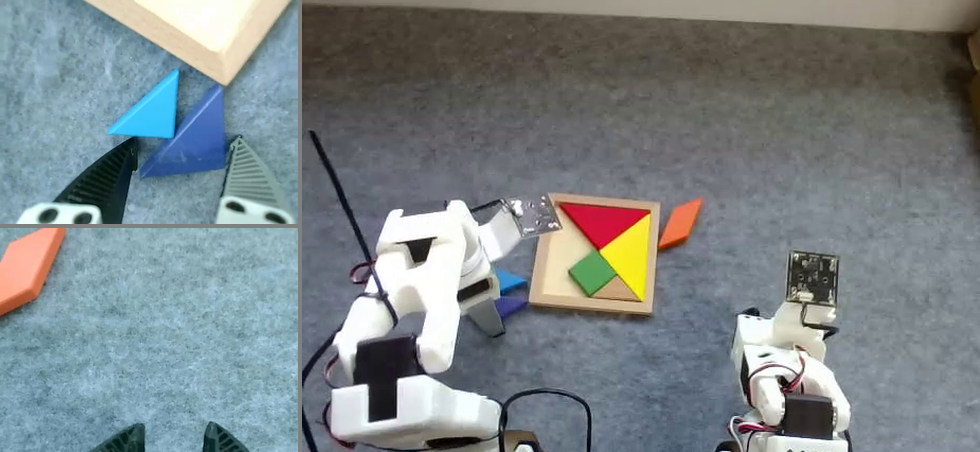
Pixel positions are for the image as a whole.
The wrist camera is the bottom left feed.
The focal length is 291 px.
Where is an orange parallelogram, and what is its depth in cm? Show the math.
Pixel: (21, 270)
Edges: (0, 262), (43, 283)
Apparent size = sqrt((43 - 0)^2 + (283 - 262)^2) = 48 px
Real size: about 2.8 cm
Distance = focal length * real size / apparent size = 291 * 2.8 / 48 = 17.0 cm
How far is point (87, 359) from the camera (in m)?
0.158
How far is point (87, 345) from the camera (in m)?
0.160
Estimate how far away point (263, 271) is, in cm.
16.7
